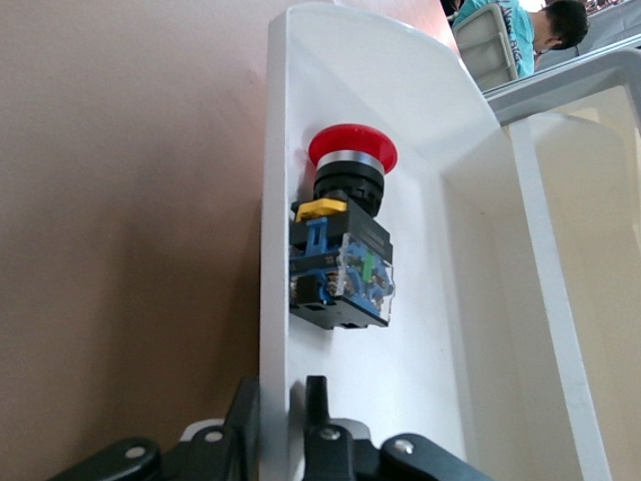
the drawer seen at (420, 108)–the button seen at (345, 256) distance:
6 in
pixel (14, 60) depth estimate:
9 in
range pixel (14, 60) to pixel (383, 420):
11 in
